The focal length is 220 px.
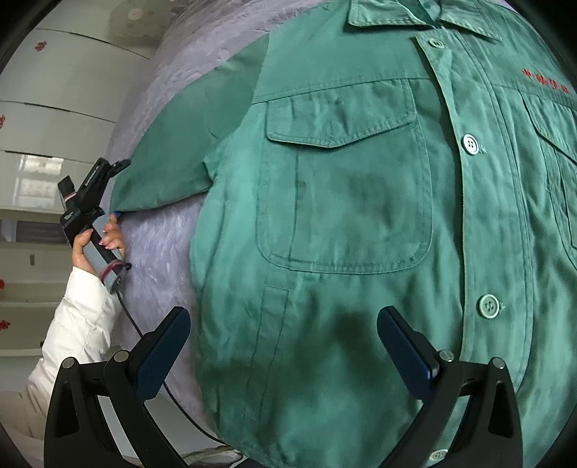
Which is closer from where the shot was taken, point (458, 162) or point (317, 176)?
point (458, 162)

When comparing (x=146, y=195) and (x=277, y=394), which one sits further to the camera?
(x=146, y=195)

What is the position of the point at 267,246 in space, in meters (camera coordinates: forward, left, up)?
(0.186, 0.016, -0.004)

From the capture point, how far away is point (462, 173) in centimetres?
10.5

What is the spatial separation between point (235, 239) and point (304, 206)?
0.068 metres

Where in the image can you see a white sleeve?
(79, 324)

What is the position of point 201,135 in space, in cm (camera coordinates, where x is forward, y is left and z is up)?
(24.6, 10.8, 13.6)

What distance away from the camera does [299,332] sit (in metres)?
0.156

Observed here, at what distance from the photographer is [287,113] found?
0.598 feet

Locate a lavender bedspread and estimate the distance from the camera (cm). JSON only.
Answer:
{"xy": [159, 244], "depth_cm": 30.6}

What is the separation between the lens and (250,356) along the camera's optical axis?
180mm

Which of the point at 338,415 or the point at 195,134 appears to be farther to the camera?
the point at 195,134

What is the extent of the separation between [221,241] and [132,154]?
368mm

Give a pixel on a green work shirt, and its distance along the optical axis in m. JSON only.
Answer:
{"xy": [361, 216], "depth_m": 0.146}

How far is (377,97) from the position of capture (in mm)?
137

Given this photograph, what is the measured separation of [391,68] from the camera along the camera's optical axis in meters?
0.127

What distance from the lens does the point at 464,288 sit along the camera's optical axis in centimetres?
9.8

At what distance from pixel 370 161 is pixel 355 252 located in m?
0.067

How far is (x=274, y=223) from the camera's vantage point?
185 mm

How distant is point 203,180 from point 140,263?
0.225m
